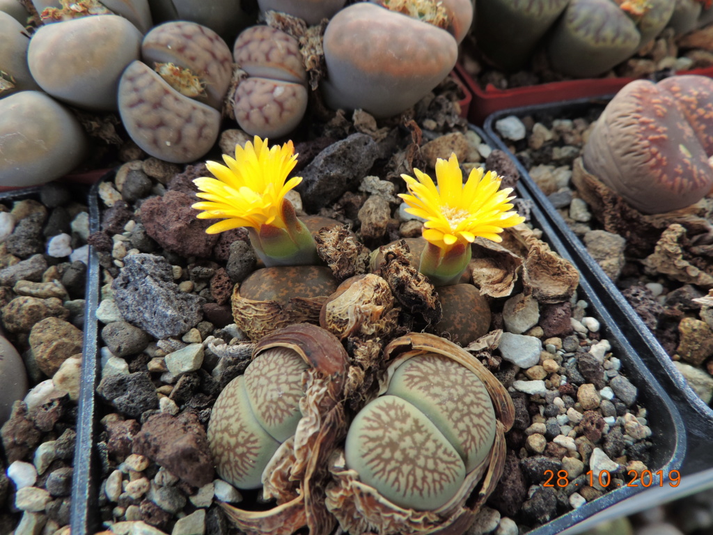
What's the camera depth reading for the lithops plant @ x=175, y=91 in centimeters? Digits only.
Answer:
11.8
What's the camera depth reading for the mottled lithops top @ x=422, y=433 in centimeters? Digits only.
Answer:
7.7
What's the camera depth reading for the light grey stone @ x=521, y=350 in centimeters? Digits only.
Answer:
10.5
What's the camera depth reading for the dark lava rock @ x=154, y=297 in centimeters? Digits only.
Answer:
10.4
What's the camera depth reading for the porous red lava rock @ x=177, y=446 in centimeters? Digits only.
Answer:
8.1
